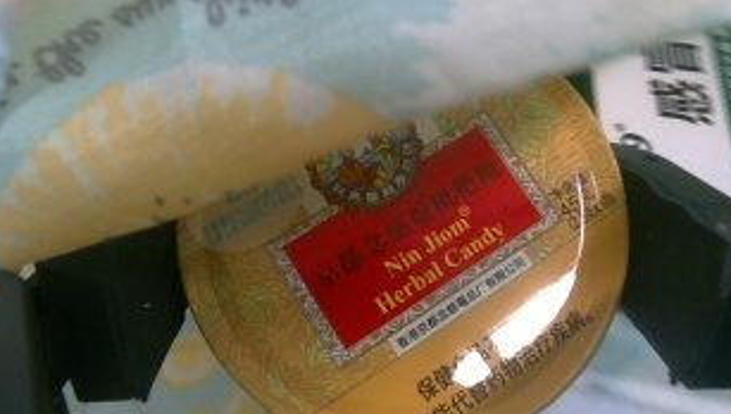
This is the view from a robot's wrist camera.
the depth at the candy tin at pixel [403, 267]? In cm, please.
7.1 cm
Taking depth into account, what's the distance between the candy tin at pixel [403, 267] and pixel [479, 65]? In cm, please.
3.3 cm
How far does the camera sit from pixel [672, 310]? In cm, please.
7.7 cm
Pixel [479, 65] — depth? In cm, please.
7.8 cm
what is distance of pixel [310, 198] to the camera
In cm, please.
7.4 cm
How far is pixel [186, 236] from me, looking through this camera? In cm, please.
7.4 cm
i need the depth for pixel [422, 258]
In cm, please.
7.1 cm
